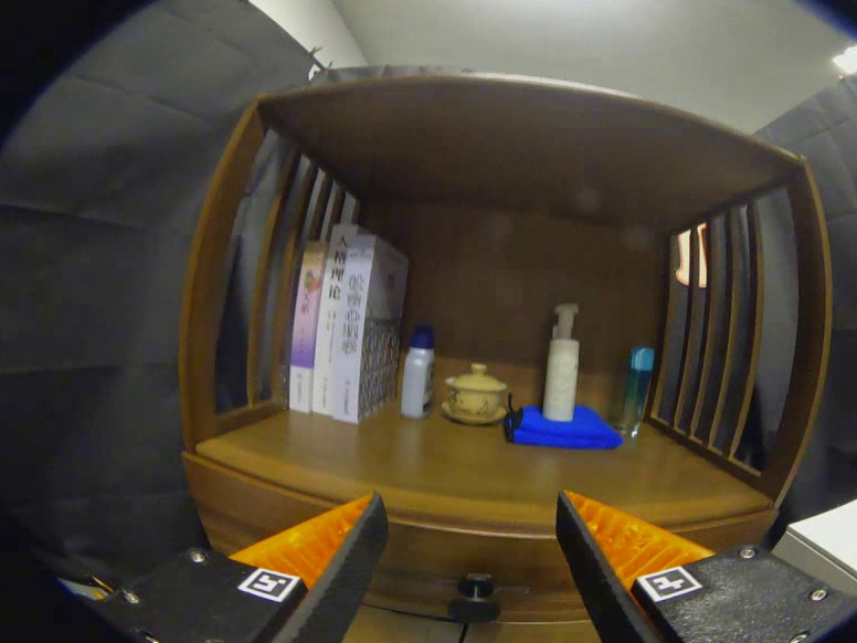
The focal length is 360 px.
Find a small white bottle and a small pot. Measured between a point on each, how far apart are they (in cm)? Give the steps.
Small white bottle: pixel (423, 346), depth: about 44.9 cm
Small pot: pixel (477, 390), depth: about 44.1 cm
Offset across the image: about 9.2 cm
Depth offset = 44.9 - 44.1 = 0.8 cm
Total distance = sqrt(offset across the image^2 + depth offset^2) = sqrt(9.2^2 + 0.8^2) = 9.2 cm
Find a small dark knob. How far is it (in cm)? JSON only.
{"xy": [473, 609], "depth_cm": 19.5}
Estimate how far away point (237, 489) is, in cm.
22.4
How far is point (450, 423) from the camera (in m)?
0.445
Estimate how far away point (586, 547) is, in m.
0.100
